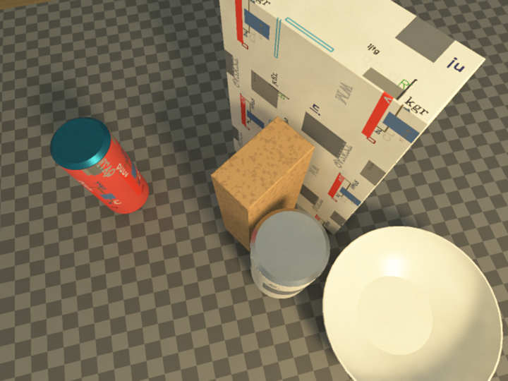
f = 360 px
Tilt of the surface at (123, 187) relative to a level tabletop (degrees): 90 degrees
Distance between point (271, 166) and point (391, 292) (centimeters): 22.3 cm
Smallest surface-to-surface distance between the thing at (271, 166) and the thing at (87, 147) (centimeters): 10.1 cm
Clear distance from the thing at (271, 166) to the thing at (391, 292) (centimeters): 7.3 cm
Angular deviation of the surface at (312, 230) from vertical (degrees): 90 degrees
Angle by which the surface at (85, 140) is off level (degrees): 0 degrees
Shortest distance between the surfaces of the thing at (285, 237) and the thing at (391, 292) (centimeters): 1.4 cm
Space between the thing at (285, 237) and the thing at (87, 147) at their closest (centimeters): 14.5 cm
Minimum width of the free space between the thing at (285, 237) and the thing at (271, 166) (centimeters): 0.4 cm
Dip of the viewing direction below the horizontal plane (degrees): 69 degrees
